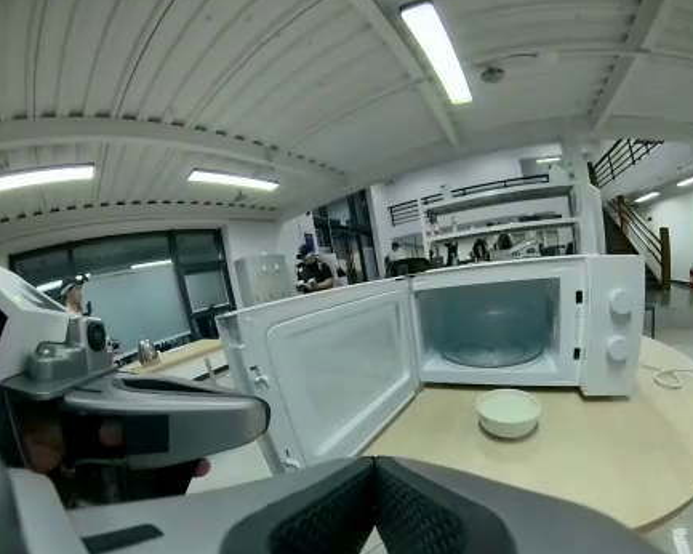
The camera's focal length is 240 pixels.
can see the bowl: Yes
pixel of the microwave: (x=527, y=324)
